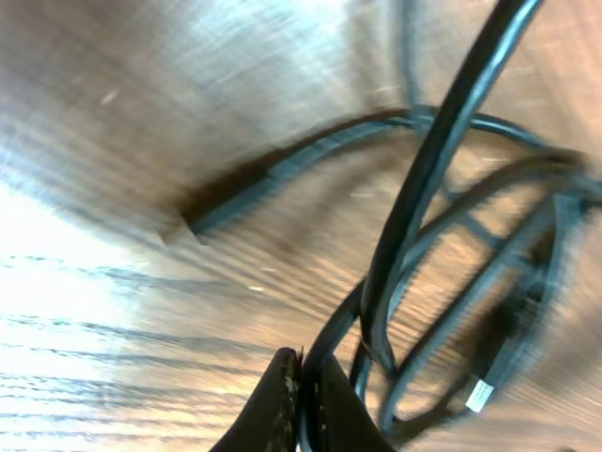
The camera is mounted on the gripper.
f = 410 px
Query: I need the actual distance from the point at x=376, y=88 to the point at x=428, y=384, not the on-screen one. (in cm) Just the number.
Result: 13.1
Query: Estimate how far from the lens the point at x=428, y=384 is. (in cm) Just the number.
Result: 17.6
Query: Compute the depth of the point at x=460, y=21 in camera coordinates. (in cm) Just the number.
Result: 10.5
Query: Can you tell me whether the point at x=399, y=350 or the point at x=376, y=88 is closer to the camera?
Result: point at x=376, y=88
